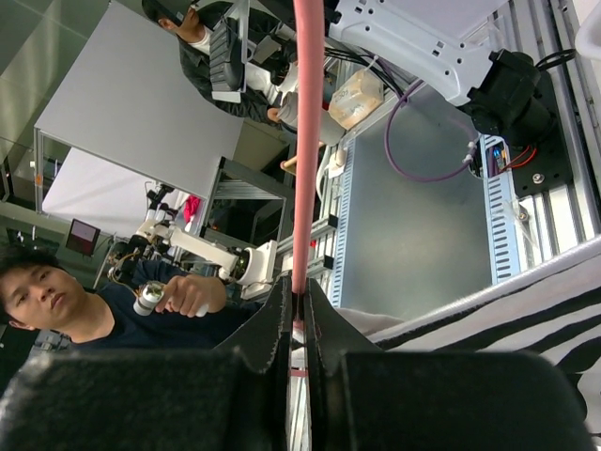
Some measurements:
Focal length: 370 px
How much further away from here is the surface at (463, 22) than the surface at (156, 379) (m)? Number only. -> 0.7
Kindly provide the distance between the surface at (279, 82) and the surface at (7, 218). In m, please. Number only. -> 3.4
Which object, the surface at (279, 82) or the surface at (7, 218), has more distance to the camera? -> surface at (7, 218)
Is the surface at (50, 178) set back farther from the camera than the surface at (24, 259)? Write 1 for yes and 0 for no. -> 1
